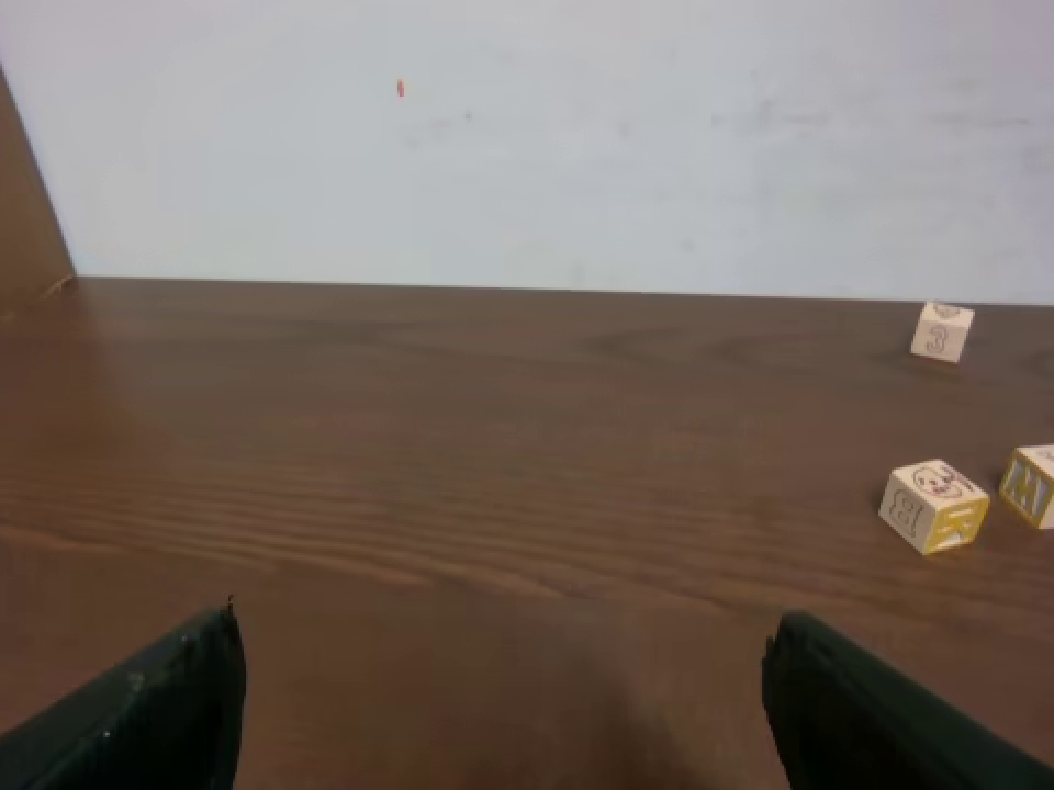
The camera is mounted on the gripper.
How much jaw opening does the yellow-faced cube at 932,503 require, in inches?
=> 1.8 inches wide.
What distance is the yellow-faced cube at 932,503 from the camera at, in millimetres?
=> Estimated at 319 millimetres.
